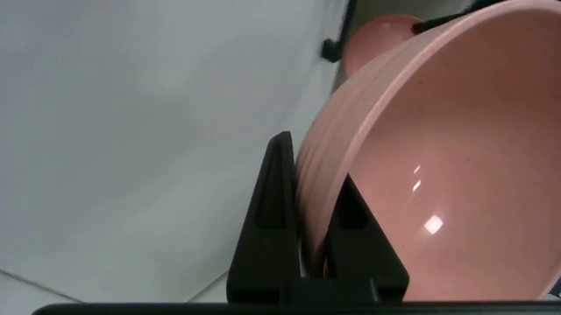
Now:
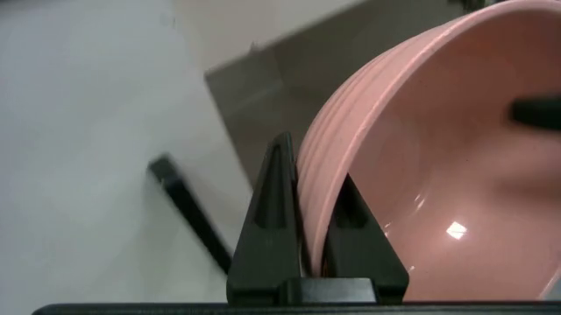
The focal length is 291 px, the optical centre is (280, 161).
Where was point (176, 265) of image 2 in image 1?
[310, 41]
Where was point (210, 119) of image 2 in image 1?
out of view
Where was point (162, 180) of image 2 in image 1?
out of view
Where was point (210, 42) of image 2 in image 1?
out of view
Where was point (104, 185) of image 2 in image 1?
out of view
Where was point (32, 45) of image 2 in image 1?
out of view
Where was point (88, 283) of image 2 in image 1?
[283, 26]
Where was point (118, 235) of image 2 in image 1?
[306, 0]
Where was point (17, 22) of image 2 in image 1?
out of view
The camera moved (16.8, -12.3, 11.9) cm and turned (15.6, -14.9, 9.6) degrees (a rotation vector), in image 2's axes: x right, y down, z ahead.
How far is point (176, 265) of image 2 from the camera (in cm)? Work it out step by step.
Match in image 1: (310, 41)
Lens distortion: small
With the camera's turn undone = (310, 41) rotated by (-15.6, 14.9, -9.6) degrees = (371, 113)
Parallax in x = 371 - 176 = 195 px
Pixels from centre = 371 - 280 = 91 px
Depth = (focal length * move right - pixels from centre * move ahead) / parallax = (291 * 16.8 - 91 * 11.9) / 195 = (4888.8 - 1082.9) / 195 = 3805.9 / 195 = 19.5 cm
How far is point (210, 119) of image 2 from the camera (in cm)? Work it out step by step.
Match in image 1: out of view, so can't triangulate
Estimated depth ≈ 17.2 cm
